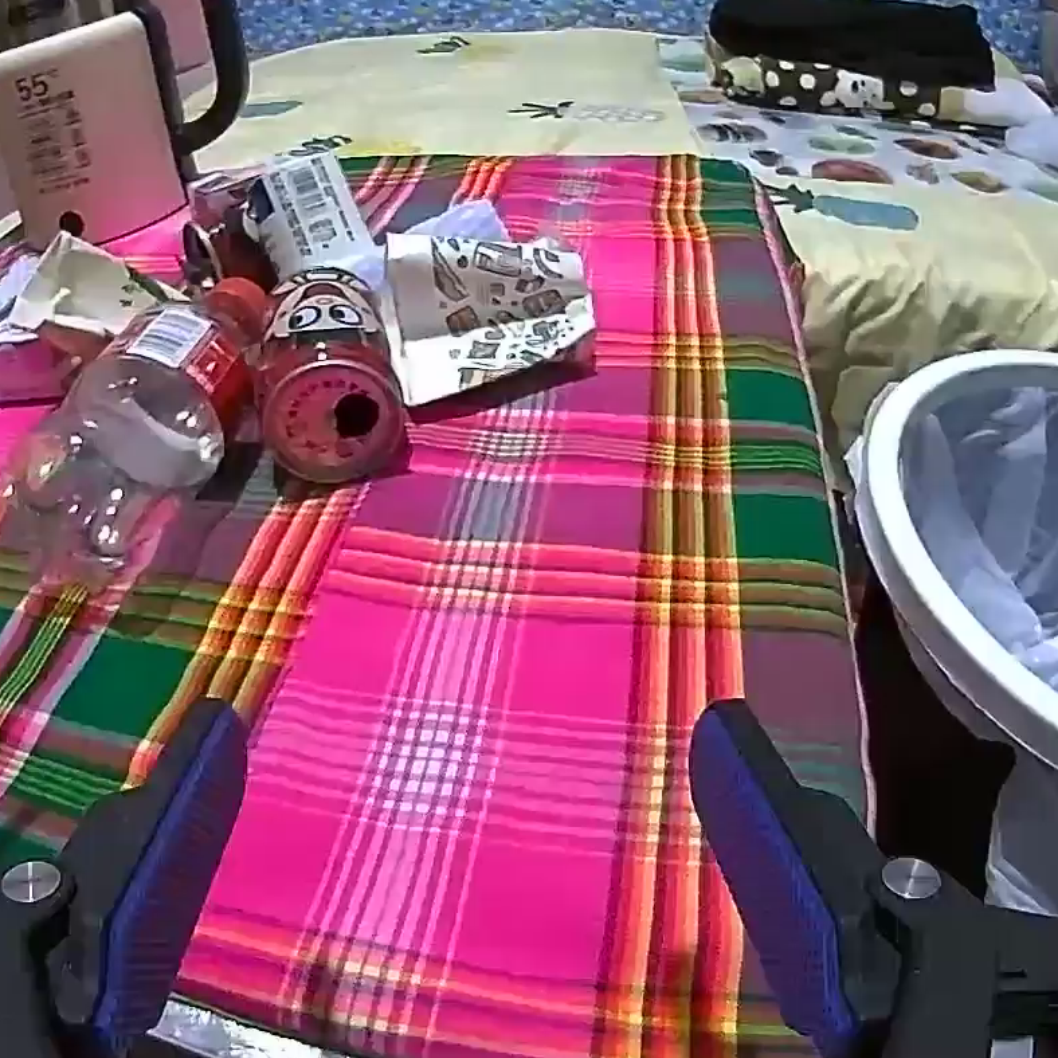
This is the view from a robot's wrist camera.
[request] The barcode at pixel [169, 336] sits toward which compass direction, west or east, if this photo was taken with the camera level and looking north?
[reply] west
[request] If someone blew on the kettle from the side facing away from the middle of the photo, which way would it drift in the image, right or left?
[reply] right
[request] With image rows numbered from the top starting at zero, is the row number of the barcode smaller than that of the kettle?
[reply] no
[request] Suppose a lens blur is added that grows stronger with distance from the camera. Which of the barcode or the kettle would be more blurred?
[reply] the kettle
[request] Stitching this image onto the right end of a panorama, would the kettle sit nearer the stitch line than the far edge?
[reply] yes
